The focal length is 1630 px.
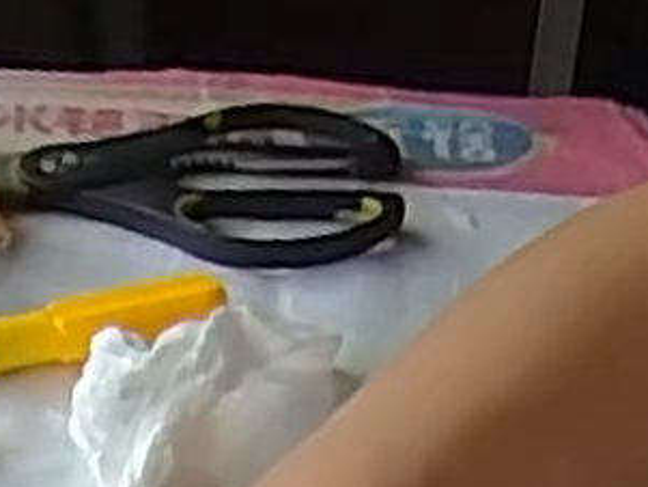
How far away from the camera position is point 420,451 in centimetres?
32.8

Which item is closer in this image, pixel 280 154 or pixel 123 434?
pixel 123 434

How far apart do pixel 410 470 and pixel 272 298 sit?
21.3cm

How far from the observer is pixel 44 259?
0.549 meters

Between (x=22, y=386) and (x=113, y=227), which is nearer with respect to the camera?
(x=22, y=386)

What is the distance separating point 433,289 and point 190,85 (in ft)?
0.522

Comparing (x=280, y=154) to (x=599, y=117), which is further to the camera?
(x=599, y=117)

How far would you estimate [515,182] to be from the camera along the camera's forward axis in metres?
0.611

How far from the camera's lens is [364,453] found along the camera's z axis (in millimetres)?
323

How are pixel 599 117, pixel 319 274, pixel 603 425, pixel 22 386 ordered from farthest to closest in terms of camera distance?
pixel 599 117 → pixel 319 274 → pixel 22 386 → pixel 603 425

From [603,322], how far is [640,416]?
0.079 feet

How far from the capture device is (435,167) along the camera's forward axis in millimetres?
615

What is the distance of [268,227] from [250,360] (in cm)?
10.2

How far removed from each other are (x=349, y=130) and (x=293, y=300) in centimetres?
10.7

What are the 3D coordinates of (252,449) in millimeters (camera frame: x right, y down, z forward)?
(-20, 58, 465)

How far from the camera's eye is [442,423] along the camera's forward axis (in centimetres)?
33.6

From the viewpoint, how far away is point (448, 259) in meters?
0.562

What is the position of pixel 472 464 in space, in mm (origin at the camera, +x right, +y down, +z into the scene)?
(31, 46, 342)

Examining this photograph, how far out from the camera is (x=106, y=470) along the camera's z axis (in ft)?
1.433

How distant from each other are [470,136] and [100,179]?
0.488 feet

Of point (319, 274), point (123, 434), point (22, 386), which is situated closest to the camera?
point (123, 434)

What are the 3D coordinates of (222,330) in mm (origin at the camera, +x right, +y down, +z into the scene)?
(-28, 24, 454)

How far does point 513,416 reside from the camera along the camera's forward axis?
0.358 m
